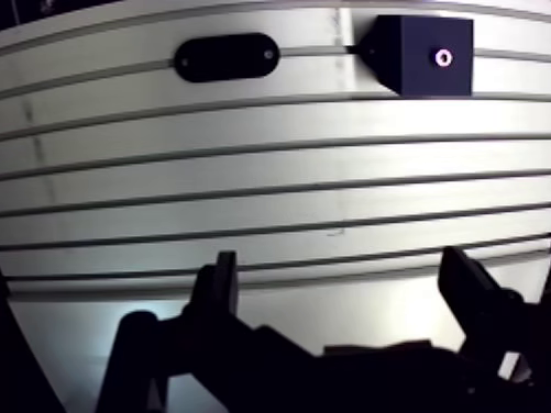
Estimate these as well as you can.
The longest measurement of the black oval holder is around 11 cm.
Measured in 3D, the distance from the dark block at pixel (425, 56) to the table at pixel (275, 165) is 20 cm.
